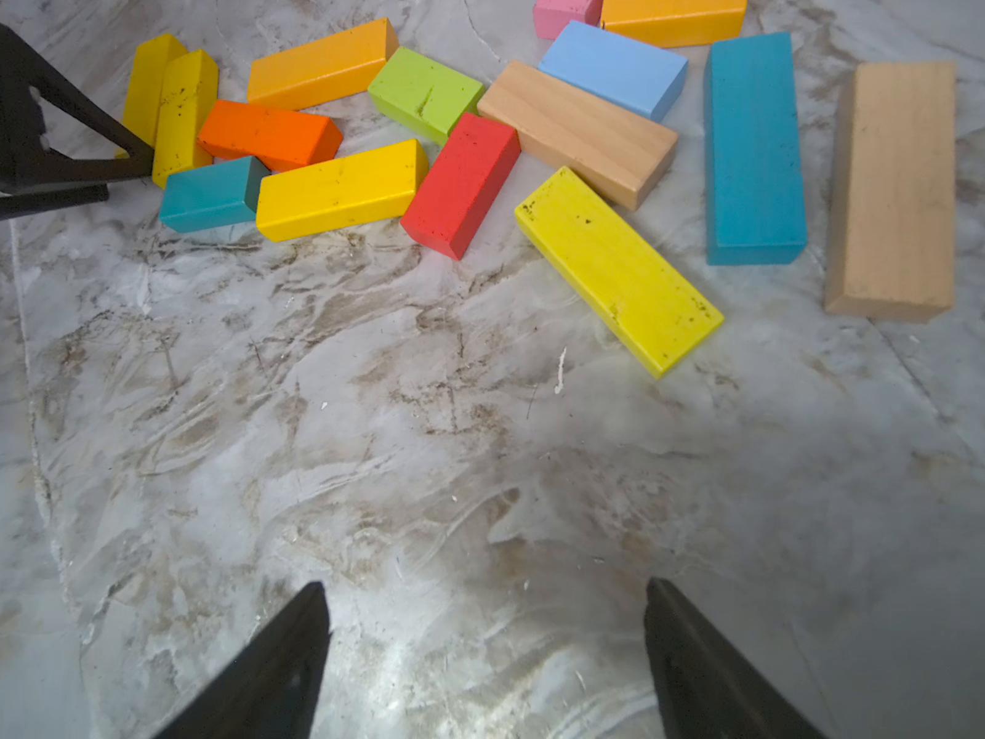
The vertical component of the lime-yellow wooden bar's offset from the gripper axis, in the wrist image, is 4.8 cm up.
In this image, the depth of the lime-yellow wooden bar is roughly 16.0 cm.
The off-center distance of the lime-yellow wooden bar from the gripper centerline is 4.8 cm right.
